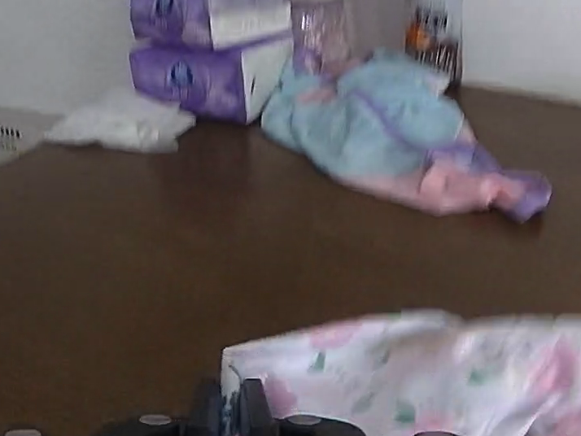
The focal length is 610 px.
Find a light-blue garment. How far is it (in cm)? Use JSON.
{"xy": [387, 114], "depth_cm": 48.6}
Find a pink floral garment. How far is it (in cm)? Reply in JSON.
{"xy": [527, 385], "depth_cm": 16.8}
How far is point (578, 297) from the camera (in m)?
0.301
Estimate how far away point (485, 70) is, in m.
0.626
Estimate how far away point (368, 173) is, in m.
0.442
